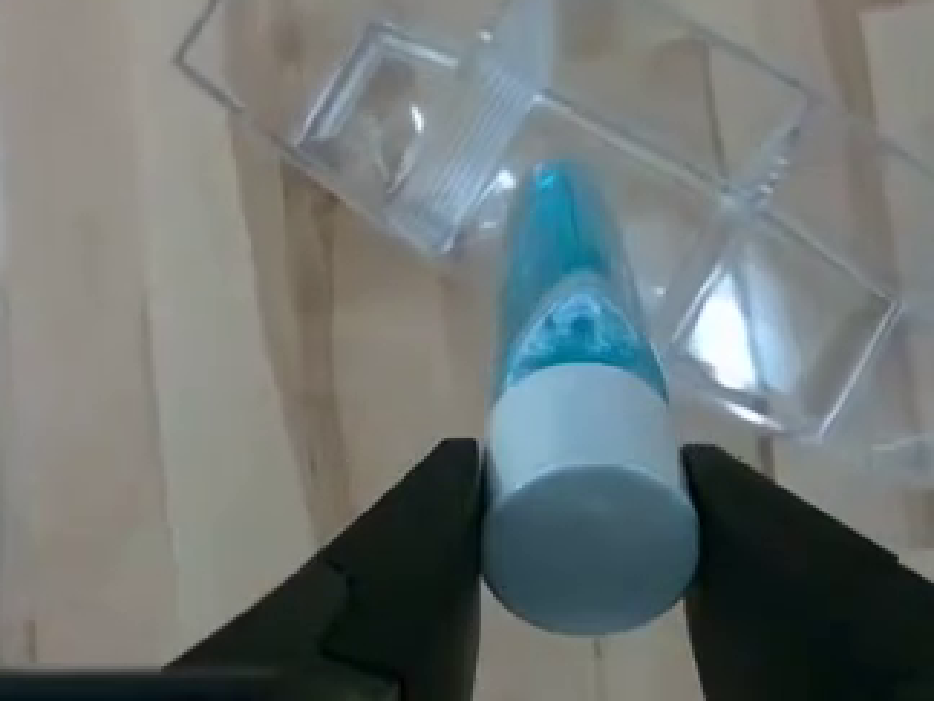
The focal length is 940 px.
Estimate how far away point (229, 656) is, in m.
0.06
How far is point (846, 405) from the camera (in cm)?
26.2
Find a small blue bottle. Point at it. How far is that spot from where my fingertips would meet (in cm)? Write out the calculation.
Where the fingertips would meet: at (579, 480), depth ≈ 11.0 cm
Small blue bottle: at (589, 520), depth ≈ 9.1 cm
Forward = object depth - fingertip depth = 9.1 - 11.0 = -1.9 cm
Right of the fingertips ≈ -0.1 cm
Down from the fingertips ≈ 0.1 cm
Straight-line distance = √(forward² + right² + down²) = √((-1.9)² + (-0.1)² + 0.1²) = 1.9 cm
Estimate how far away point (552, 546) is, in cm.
9.2
